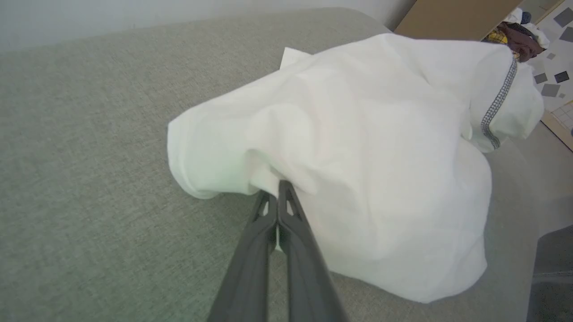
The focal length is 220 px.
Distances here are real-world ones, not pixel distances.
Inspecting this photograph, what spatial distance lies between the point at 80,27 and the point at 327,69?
32.0 cm

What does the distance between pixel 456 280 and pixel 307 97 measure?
140 millimetres

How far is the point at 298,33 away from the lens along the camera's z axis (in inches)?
11.81

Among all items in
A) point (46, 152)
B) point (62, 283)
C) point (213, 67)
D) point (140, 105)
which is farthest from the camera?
point (213, 67)

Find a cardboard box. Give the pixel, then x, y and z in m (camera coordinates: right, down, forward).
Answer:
[447, 18], at (0.487, -0.415, 0.631)

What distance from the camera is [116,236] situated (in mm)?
108

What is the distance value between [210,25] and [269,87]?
164 mm

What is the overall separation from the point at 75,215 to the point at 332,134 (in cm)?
13.6

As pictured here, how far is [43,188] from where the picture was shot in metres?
0.11

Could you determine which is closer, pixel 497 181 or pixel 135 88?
pixel 135 88

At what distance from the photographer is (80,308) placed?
0.09m

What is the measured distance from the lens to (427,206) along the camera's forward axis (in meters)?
0.11

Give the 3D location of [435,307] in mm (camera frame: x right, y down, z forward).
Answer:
(108, 108, 153)

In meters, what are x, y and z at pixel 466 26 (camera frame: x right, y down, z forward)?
(0.522, -0.377, 0.604)

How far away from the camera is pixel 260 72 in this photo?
222mm

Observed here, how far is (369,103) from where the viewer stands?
0.14 metres

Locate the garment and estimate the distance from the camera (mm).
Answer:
[358,157], 112 mm

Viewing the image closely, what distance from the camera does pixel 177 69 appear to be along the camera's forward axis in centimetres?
18.9

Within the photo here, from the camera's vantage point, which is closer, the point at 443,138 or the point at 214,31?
the point at 443,138
